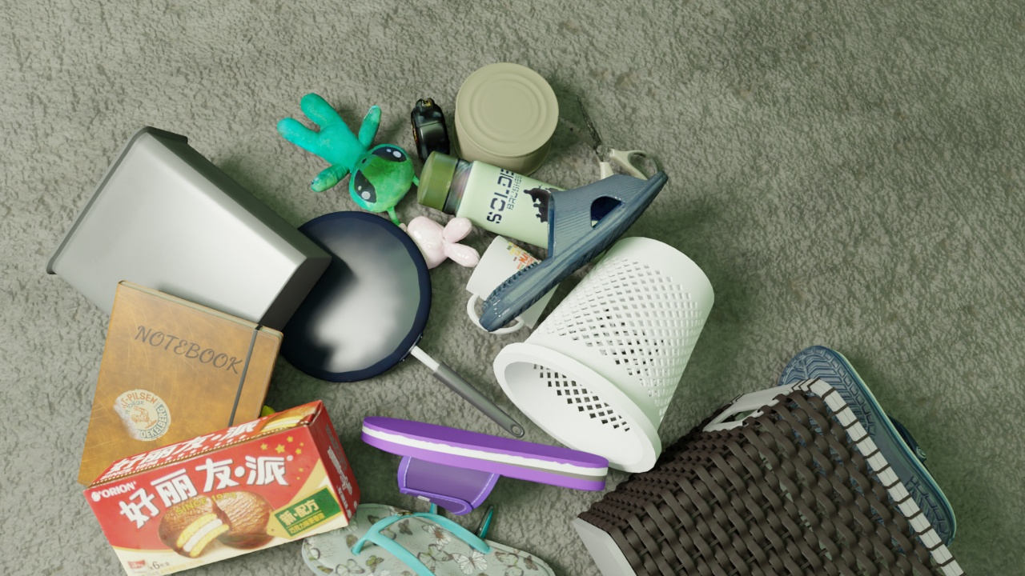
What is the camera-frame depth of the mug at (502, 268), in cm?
85.4
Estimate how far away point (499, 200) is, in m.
0.834
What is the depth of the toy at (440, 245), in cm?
86.6
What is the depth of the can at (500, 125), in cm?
90.9
